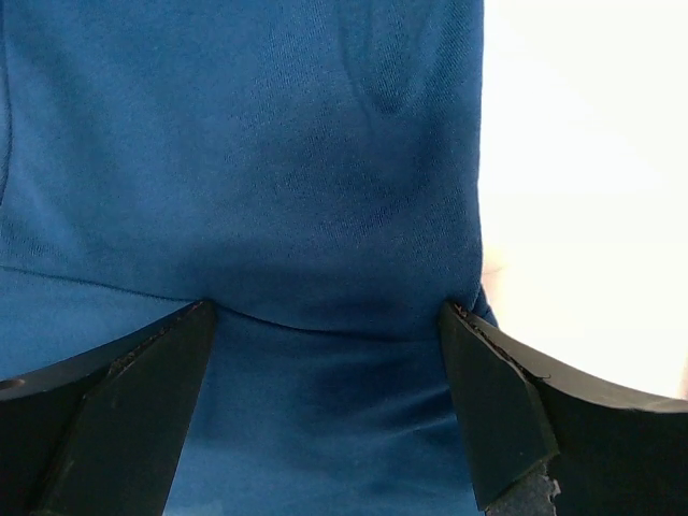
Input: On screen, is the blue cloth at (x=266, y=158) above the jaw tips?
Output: Yes.
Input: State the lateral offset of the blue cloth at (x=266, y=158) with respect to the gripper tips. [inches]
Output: About 0.7 in left, I think.
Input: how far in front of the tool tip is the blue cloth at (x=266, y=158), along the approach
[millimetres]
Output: About 25 mm along the axis.
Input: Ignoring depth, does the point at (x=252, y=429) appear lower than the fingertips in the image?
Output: Yes.
